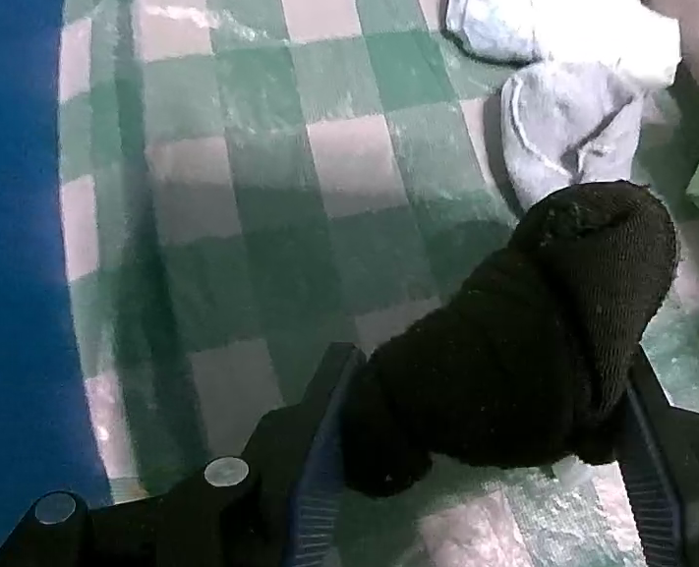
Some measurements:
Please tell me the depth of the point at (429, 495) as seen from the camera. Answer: 18.6 cm
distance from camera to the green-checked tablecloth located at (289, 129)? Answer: 20.6 cm
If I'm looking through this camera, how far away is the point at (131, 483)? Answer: 18.6 cm
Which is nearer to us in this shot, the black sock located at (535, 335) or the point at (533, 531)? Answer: the black sock located at (535, 335)
